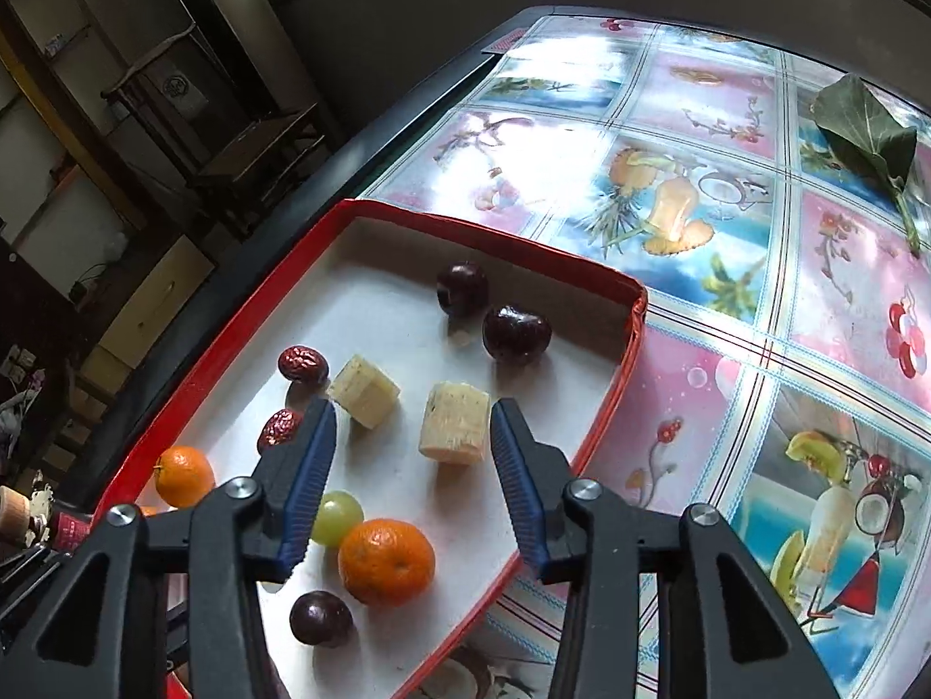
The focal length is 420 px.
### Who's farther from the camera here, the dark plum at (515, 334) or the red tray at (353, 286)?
the red tray

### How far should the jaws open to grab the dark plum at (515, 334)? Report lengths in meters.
approx. 0.029 metres

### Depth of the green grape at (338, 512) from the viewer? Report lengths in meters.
approx. 0.153 metres

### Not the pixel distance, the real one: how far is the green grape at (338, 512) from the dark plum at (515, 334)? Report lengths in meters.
approx. 0.105 metres

